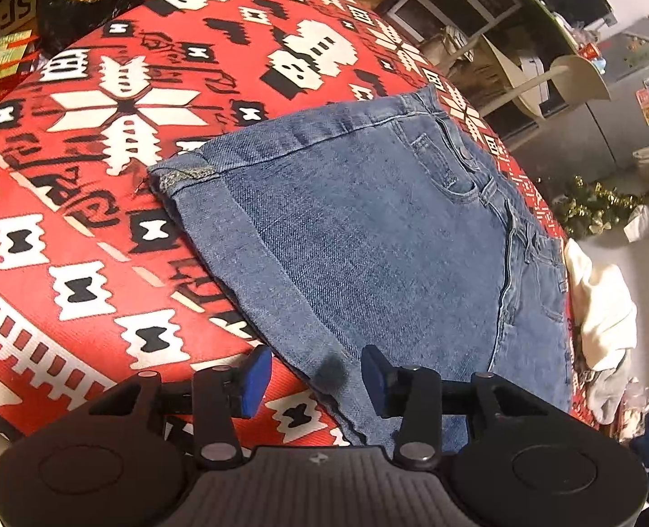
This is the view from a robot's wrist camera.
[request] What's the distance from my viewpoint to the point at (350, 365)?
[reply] 18.5 cm from the camera.
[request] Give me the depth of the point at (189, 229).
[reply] Estimated at 15.3 cm.
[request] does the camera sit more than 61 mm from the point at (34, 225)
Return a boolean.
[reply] True
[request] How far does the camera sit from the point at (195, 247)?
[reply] Depth: 15.5 cm.
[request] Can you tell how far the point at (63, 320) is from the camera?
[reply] Somewhere near 11.8 cm.
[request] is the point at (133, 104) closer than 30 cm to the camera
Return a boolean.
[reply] True
